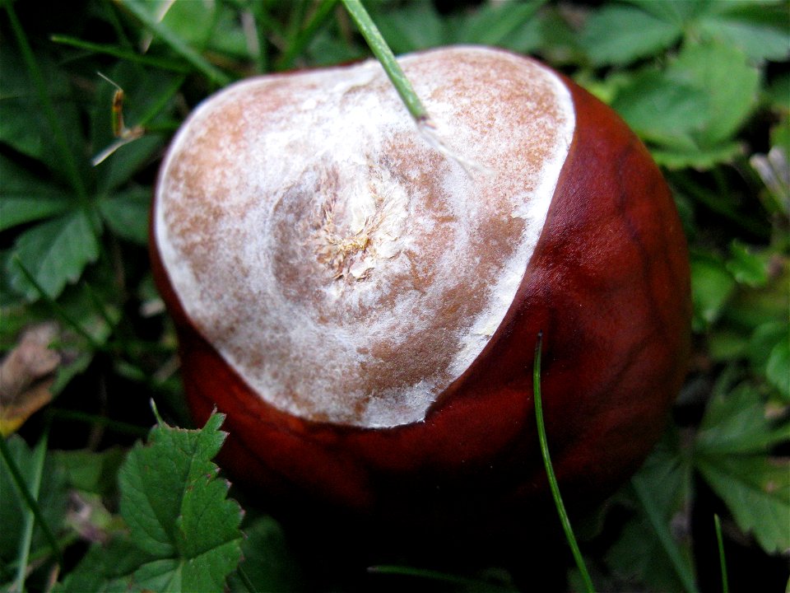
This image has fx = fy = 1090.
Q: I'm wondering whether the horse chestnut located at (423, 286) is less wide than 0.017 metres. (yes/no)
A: No
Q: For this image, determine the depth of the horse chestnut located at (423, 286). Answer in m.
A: Approx. 0.066 metres
